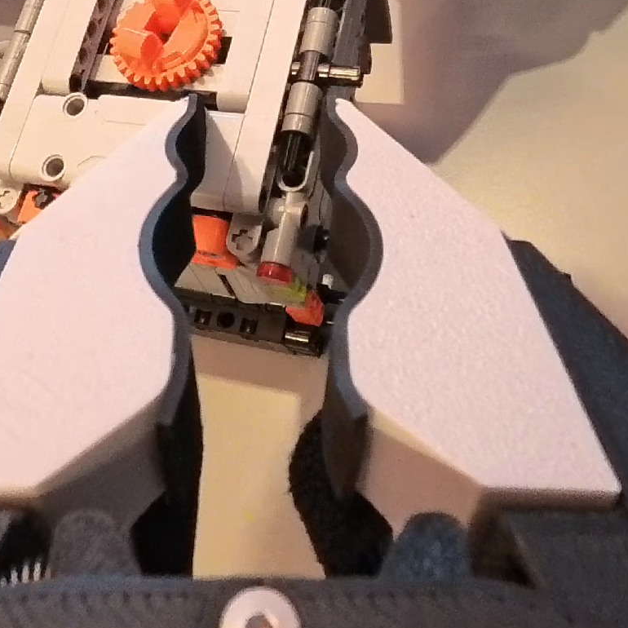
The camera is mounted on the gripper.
**Along the viewing direction, how far away is the grey-and-orange brick-built model at (186,72)? A rough figure will do.**
14 cm

**Along the viewing direction, how far away is the pale table at (585,199)? A rough figure will do.**
22 cm

**Along the viewing direction, how far away is the point at (480,472)? A rough figure will do.**
7 cm

**Along the viewing direction, how far away is the point at (483,242)? A rough figure will do.**
10 cm

**Along the viewing direction, how far away is the point at (624,215)? A rough figure will do.**
22 cm

**Along the viewing direction, how far away is the point at (180,213)? A rough figure will do.**
10 cm

**Which of these two is further from the camera: the point at (192,160), the point at (89,21)?**
the point at (89,21)

**For this image, determine the depth of the point at (488,166). A rough figure will do.**
23 cm

